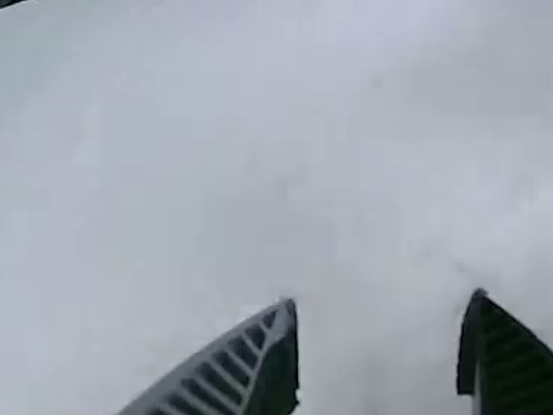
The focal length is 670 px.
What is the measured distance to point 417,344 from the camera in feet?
0.665

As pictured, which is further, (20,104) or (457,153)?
(20,104)

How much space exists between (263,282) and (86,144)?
0.150 m

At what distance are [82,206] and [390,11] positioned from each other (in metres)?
0.169

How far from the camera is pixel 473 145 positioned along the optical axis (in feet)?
0.776

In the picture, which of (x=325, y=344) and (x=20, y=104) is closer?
(x=325, y=344)

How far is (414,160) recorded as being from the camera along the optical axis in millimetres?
245

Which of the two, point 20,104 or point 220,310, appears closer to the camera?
point 220,310

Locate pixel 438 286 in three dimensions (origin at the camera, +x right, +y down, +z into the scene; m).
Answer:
(0.051, 0.025, 0.211)

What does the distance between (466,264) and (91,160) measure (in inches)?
7.90

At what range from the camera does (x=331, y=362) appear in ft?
0.699

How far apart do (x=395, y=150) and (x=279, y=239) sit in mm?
56

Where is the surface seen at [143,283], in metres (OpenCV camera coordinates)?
(-0.052, 0.030, 0.271)

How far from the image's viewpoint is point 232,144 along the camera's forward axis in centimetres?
29.6

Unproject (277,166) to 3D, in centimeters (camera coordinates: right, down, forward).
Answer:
(0.1, -1.7, 27.6)

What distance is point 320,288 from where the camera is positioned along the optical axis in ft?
0.759

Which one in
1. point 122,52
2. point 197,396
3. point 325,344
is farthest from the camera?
point 122,52

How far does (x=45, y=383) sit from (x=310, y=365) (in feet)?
0.363

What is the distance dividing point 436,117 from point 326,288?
0.080 m

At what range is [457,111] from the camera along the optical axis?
250 millimetres

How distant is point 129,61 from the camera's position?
1.237 ft

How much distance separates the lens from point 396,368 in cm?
20.2

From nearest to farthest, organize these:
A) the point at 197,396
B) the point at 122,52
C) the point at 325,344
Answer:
1. the point at 197,396
2. the point at 325,344
3. the point at 122,52
